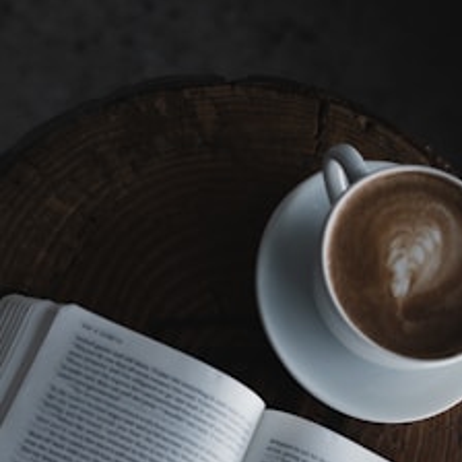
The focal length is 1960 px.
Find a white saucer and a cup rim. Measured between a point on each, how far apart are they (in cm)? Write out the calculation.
White saucer: at (318, 341), depth ≈ 101.9 cm
Cup rim: at (372, 343), depth ≈ 96.2 cm
Offset in the image plane ≈ 2.6 cm
Depth offset = 101.9 − 96.2 = 5.7 cm
Total distance = √(offset in the image plane² + depth offset²) = √(2.6² + 5.7²) = 6.3 cm
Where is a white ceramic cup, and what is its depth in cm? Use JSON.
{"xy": [411, 265], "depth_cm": 97.8}
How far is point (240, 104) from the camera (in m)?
1.086
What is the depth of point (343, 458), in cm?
99.3
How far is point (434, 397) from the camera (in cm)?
103.0
